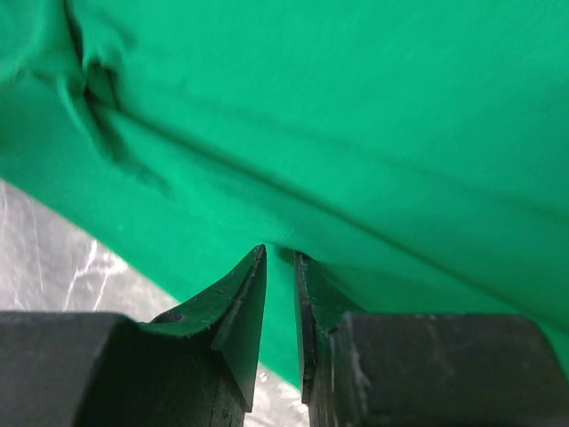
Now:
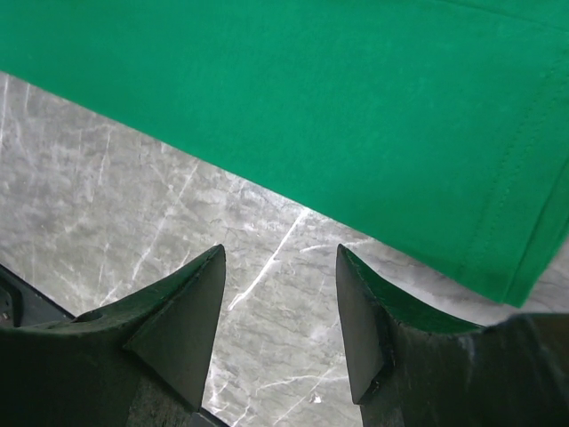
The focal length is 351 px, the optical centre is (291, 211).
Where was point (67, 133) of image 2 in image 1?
hidden
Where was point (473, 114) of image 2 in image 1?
out of view
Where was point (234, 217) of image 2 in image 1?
out of view
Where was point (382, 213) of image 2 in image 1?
out of view
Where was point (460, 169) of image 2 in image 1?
out of view
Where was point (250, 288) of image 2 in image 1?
out of view
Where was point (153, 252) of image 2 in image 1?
out of view
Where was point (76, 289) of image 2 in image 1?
out of view
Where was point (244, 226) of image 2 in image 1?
out of view
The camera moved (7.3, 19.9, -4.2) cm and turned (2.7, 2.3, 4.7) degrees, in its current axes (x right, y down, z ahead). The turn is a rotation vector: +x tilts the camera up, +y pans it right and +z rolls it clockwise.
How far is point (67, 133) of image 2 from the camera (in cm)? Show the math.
Match in image 1: hidden, so can't triangulate
Depth ≈ 28.3 cm
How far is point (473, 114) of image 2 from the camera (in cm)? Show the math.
Match in image 1: out of view, so can't triangulate
Depth ≈ 14.8 cm
